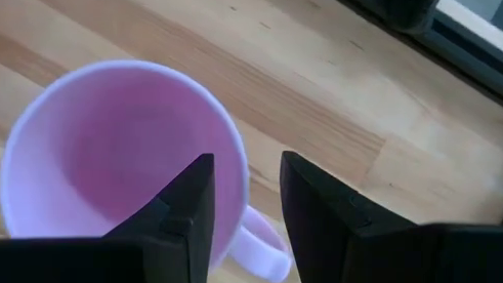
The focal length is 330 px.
Poking the pink cup located at x=68, y=167 so it drifts toward the black frame rail located at x=395, y=3: right or left side, as the camera sees it?
[A] right
[B] left
B
If a divider were set up midway between the black frame rail located at x=395, y=3 and the pink cup located at x=68, y=167, which compartment would the black frame rail located at x=395, y=3 end up in, from the camera's view: left or right?
[A] right
[B] left
A
If this photo were flipped upside down, would the pink cup located at x=68, y=167 appear above the black frame rail located at x=395, y=3?
[A] no
[B] yes
B
